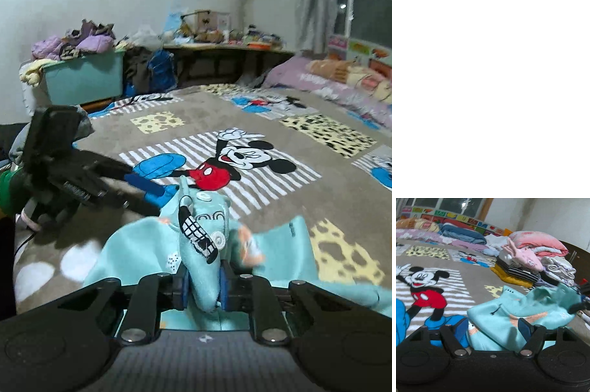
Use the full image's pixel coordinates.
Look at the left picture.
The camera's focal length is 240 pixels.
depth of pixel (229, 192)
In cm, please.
41.0 centimeters
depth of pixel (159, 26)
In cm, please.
150.9 centimeters
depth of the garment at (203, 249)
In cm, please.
12.0 centimeters
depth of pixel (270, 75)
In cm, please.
140.4 centimeters
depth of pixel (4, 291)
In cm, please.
25.7 centimeters
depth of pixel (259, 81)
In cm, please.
159.9 centimeters
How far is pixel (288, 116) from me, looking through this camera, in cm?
76.2 centimeters
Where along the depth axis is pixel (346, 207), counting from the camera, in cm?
38.1 centimeters
